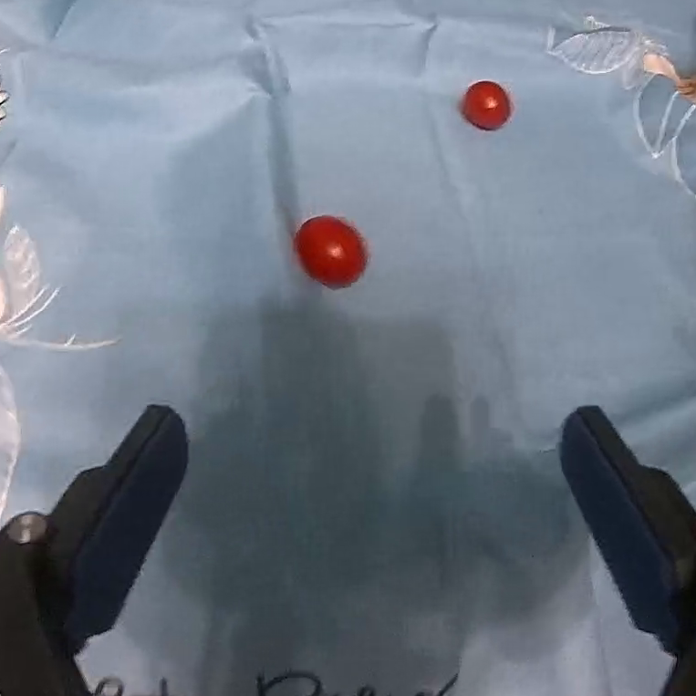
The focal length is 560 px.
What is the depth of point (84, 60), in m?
0.251
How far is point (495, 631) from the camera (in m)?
0.148
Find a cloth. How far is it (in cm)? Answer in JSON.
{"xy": [124, 8], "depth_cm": 27.9}
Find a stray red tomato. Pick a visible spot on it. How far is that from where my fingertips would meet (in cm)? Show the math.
Where the fingertips would meet: at (381, 410), depth ≈ 13.1 cm
Stray red tomato: at (327, 243), depth ≈ 21.5 cm
Forward = object depth − fingertip depth = 21.5 − 13.1 = 8.4 cm
Right of the fingertips ≈ -2.1 cm
Down from the fingertips ≈ -4.3 cm
Distance = √(forward² + right² + down²) = √(8.4² + (-2.1)² + (-4.3)²) = 9.7 cm
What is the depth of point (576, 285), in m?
0.250
